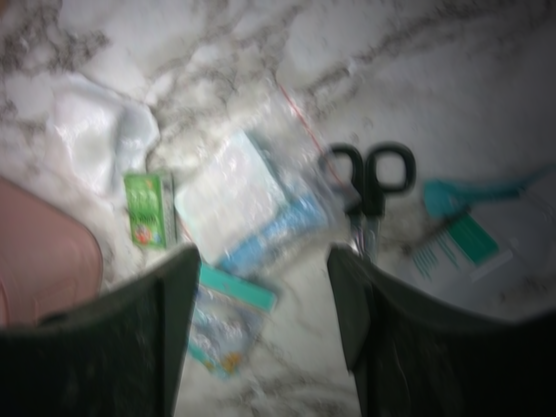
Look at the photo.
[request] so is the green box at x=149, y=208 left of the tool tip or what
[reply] yes
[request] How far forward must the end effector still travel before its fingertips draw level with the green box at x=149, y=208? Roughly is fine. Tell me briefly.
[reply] Estimated 8 centimetres.
